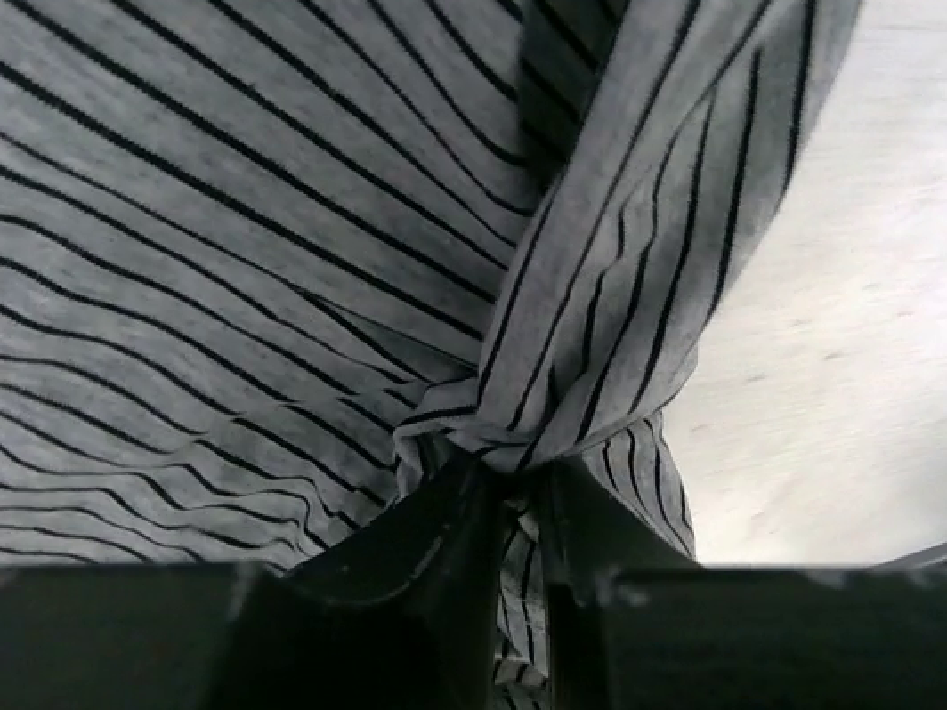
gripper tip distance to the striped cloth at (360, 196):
2.6 in
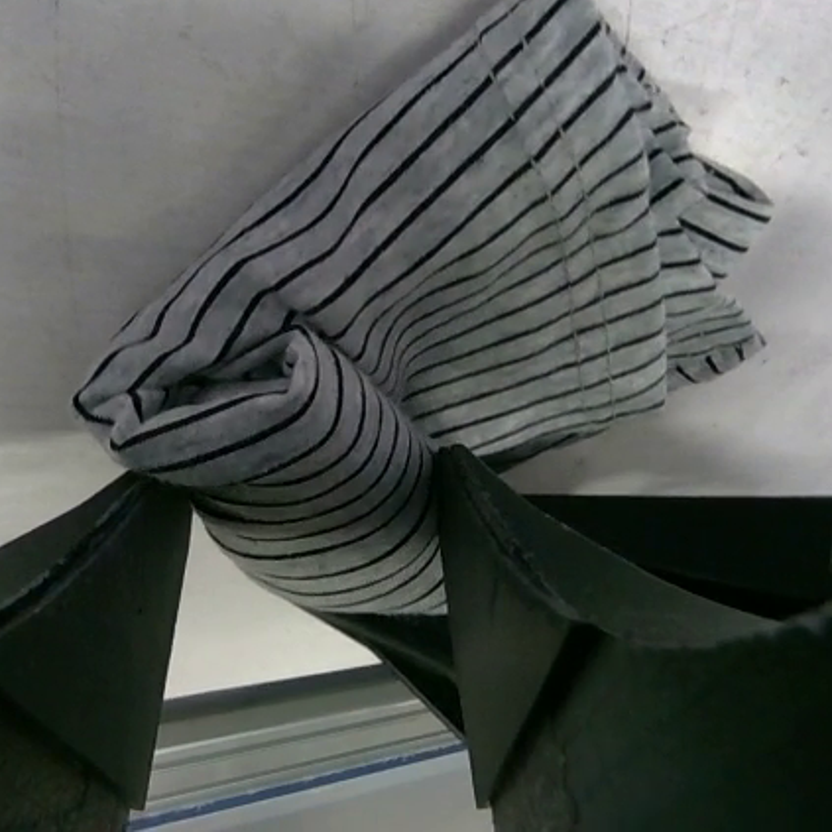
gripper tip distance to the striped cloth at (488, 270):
1.9 in
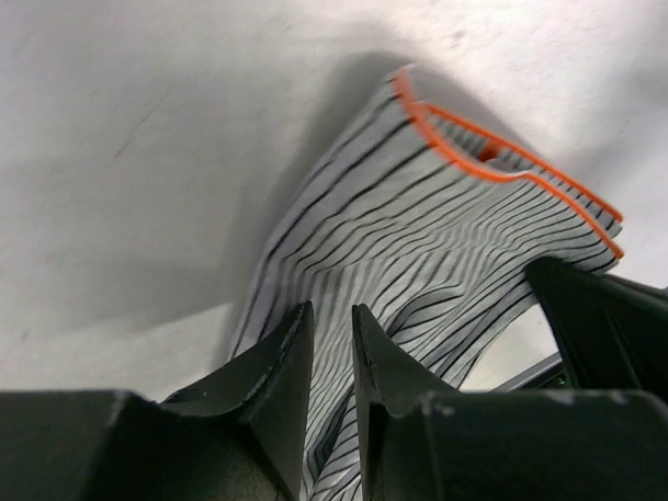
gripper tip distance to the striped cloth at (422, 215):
1.9 in
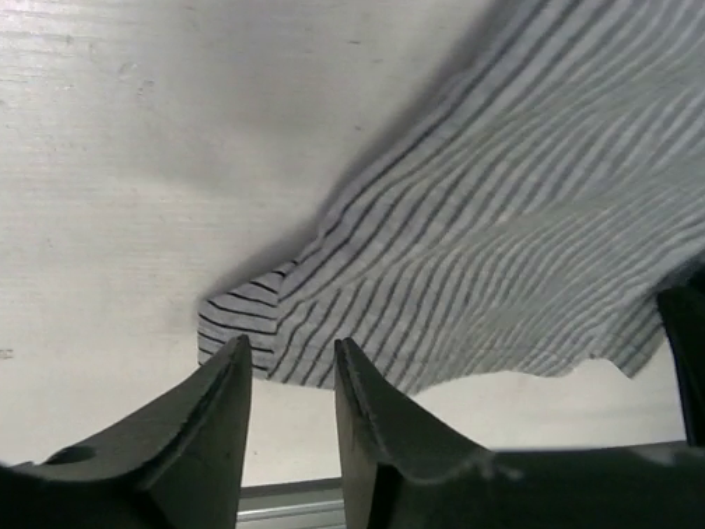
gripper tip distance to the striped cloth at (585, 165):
4.9 in
